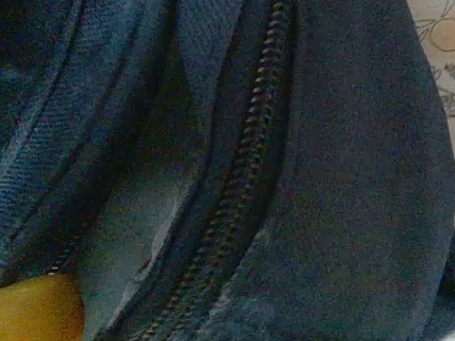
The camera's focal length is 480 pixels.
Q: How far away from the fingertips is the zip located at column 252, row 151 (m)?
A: Around 0.034 meters to the zip located at column 252, row 151.
